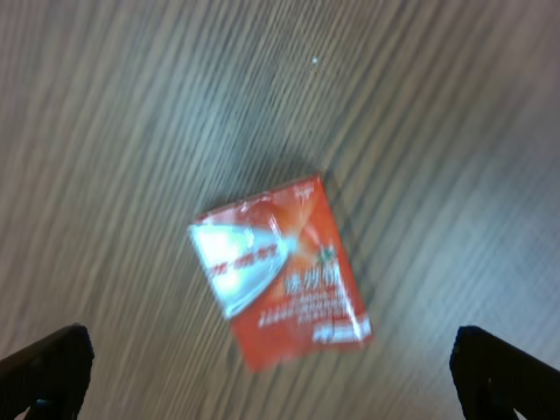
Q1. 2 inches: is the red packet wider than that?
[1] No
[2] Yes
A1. 2

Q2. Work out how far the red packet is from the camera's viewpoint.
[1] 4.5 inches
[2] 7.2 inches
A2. 2

